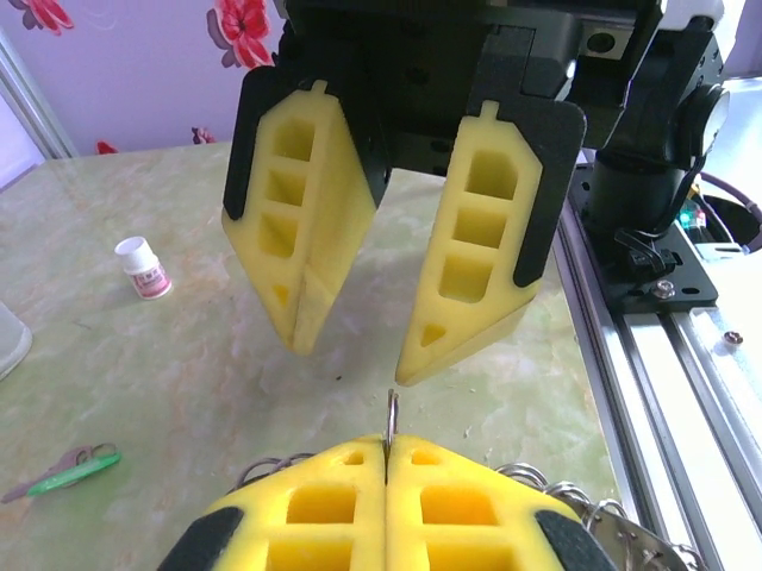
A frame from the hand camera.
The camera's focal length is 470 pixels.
Q: Is the gap between the fingertips and the small white vial at (141, 264) smaller than 20 centimetres?
A: No.
